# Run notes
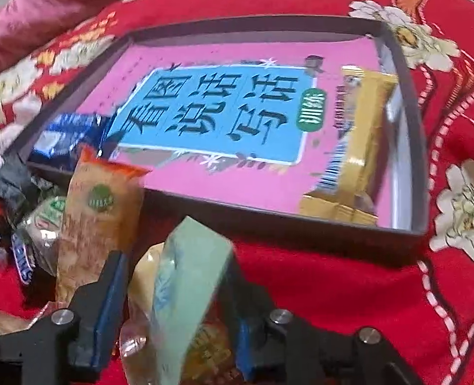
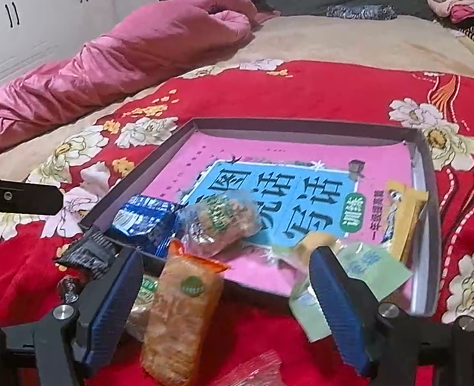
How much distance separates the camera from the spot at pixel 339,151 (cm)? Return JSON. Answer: {"value_cm": 32.4}
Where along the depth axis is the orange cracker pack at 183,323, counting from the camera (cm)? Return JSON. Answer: {"value_cm": 16.2}
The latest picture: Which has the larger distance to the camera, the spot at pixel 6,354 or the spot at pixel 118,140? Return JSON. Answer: {"value": "spot at pixel 118,140"}
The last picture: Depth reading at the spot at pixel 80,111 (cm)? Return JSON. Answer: {"value_cm": 70.8}
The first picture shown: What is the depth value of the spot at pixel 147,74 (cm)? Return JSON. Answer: {"value_cm": 29.3}
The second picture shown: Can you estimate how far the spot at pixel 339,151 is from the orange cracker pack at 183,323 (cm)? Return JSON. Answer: {"value_cm": 25.2}
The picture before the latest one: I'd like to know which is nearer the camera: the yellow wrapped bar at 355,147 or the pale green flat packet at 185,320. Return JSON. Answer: {"value": "pale green flat packet"}
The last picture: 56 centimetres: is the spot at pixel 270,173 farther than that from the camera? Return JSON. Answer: {"value": false}
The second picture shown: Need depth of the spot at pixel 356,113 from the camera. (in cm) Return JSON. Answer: {"value_cm": 40.0}
